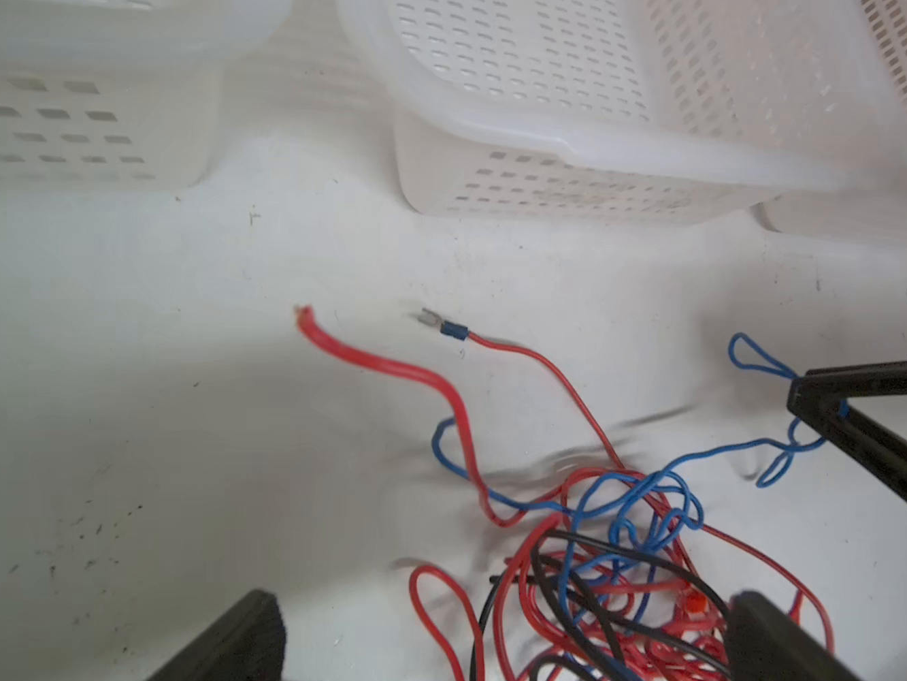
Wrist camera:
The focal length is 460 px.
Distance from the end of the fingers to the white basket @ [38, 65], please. Roughly 143 mm.
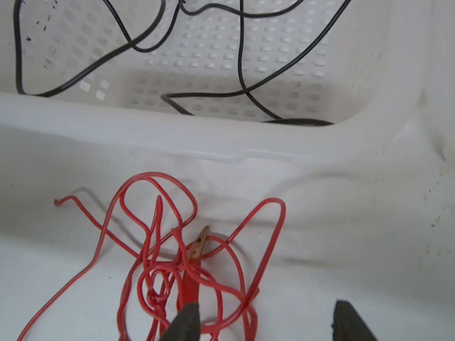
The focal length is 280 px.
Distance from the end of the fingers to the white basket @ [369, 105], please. Roughly 80 mm.
